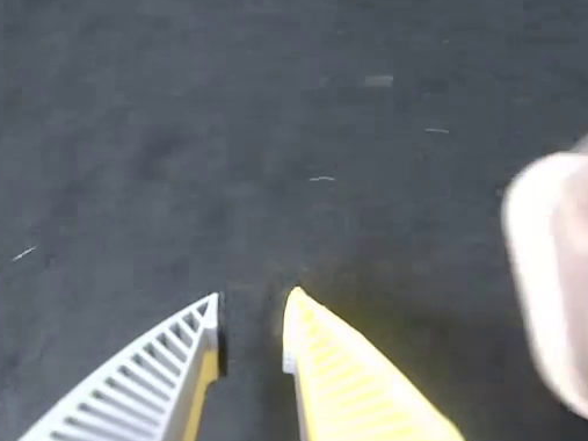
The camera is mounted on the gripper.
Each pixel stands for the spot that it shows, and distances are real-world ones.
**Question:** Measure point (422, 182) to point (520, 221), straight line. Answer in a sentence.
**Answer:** Measured in 3D, the distance from point (422, 182) to point (520, 221) is 26 millimetres.

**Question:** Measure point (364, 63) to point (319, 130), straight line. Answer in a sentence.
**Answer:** Measured in 3D, the distance from point (364, 63) to point (319, 130) is 24 millimetres.

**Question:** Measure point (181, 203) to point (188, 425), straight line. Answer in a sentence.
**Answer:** Measured in 3D, the distance from point (181, 203) to point (188, 425) is 68 millimetres.

